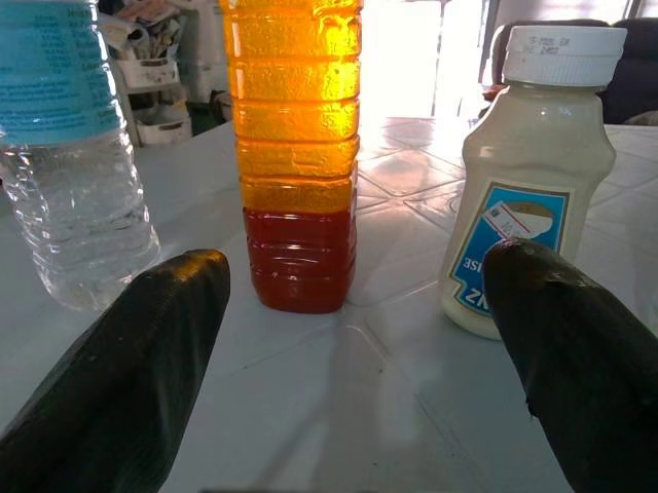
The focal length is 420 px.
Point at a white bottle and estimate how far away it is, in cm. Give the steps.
Pixel: (529, 185)
Endpoints: (465, 329), (592, 26)
Size in pixels = sqrt((592 - 465)**2 + (329 - 26)**2) = 329 px
Physical size ~ 13.3 cm
Depth = focal length * physical size / size in pixels = 420 * 13.3 / 329 = 17.0 cm
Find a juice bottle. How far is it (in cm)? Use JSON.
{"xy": [297, 154], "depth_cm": 18.6}
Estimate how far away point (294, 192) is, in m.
0.195
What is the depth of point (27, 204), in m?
0.188
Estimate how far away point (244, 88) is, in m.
0.171
